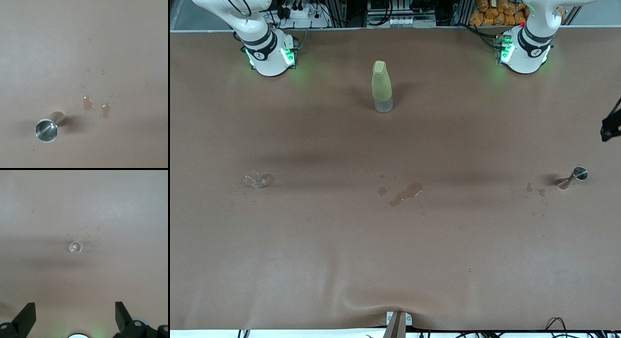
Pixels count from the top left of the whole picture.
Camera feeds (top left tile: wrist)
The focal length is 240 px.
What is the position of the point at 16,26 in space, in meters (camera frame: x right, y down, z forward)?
(-0.160, -0.137, 0.610)

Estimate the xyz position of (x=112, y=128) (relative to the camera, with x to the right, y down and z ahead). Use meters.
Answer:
(0.072, 0.111, 0.604)

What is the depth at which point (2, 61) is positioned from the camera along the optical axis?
617 mm

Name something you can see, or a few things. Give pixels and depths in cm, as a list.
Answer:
- metal jigger (46, 129): 50.7 cm

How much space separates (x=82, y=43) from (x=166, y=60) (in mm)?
207

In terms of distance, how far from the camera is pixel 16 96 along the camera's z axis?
61.9 centimetres

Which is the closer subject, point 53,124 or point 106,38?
point 53,124

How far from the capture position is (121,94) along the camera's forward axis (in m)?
0.60

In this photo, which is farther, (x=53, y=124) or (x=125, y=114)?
(x=125, y=114)

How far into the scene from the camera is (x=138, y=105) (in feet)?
1.96

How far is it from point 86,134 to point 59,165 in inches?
4.36

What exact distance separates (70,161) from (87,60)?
26.0 centimetres

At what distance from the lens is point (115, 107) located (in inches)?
23.67

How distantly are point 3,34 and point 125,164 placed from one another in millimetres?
443

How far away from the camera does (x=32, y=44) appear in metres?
0.61

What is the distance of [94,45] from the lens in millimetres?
598

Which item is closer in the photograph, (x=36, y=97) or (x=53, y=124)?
(x=53, y=124)

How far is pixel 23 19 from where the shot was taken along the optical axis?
23.94 inches
